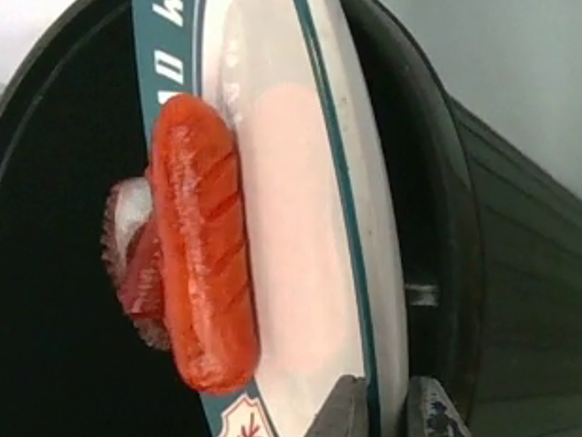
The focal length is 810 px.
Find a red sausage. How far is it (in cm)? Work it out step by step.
Pixel: (194, 174)
Edge pixels: (184, 94), (217, 392)
Size in the image = sqrt((217 - 184)^2 + (392 - 94)^2) = 300 px
Real size: about 8.3 cm
Depth = focal length * real size / size in the image = 810 * 8.3 / 300 = 22.4 cm
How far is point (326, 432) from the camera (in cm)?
11.3
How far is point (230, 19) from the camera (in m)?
0.206
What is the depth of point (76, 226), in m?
0.349
